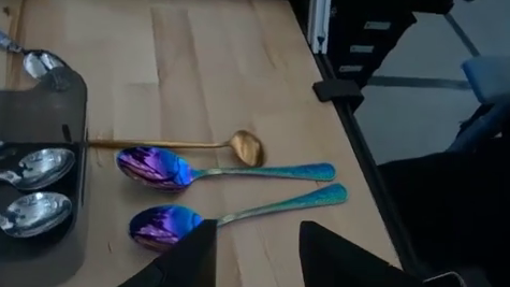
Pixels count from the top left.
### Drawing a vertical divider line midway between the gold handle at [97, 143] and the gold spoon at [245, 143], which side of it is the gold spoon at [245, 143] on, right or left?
Right.

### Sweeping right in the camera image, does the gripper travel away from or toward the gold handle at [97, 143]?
Away from.

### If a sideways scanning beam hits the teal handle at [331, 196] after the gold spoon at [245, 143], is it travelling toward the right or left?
Right.

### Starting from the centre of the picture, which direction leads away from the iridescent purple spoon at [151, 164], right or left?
Right.

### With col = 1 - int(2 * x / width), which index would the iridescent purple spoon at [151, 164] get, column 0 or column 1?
Column 1.

